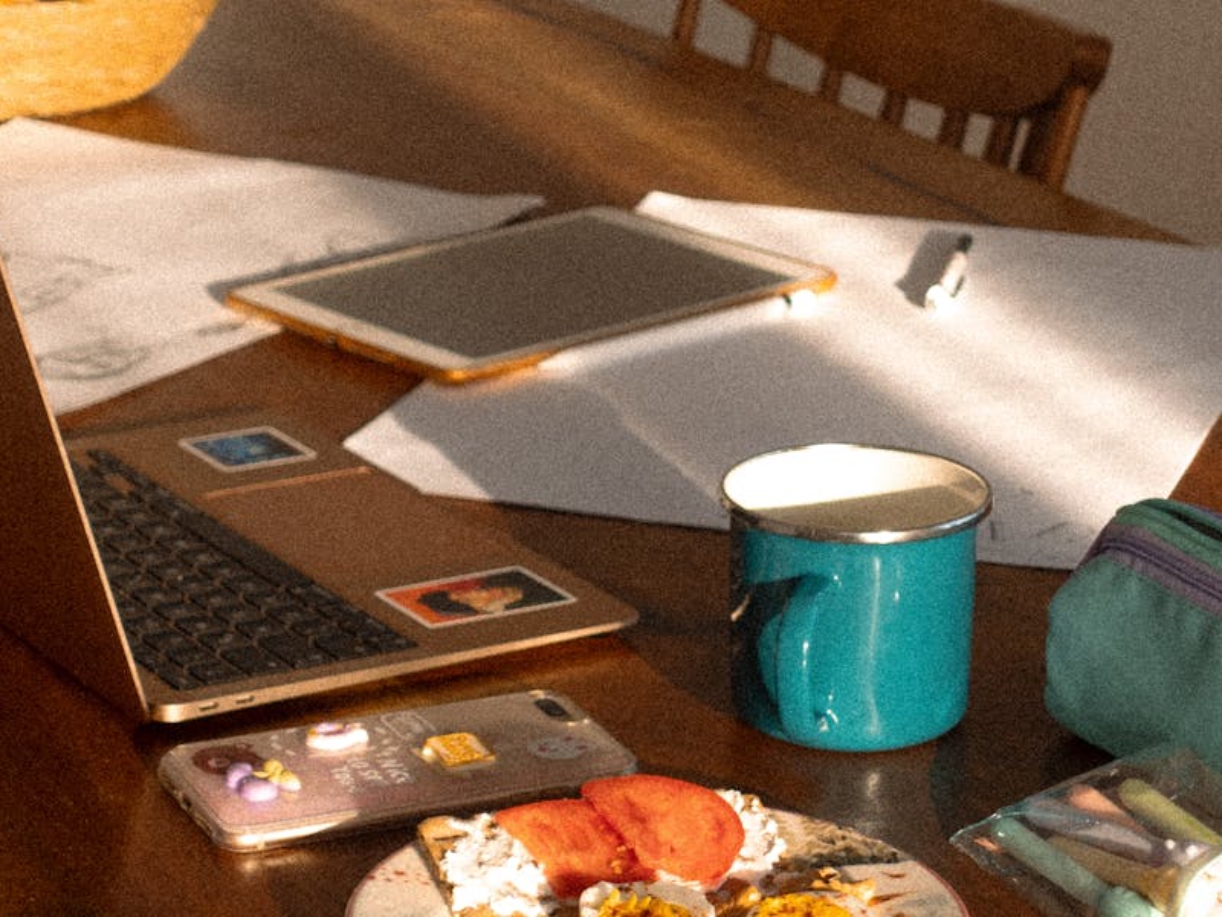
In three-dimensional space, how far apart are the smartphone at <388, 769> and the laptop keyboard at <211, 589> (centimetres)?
about 15.0 cm
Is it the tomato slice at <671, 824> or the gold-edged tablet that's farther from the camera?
the gold-edged tablet
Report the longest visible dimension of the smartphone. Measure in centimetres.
about 14.0 cm
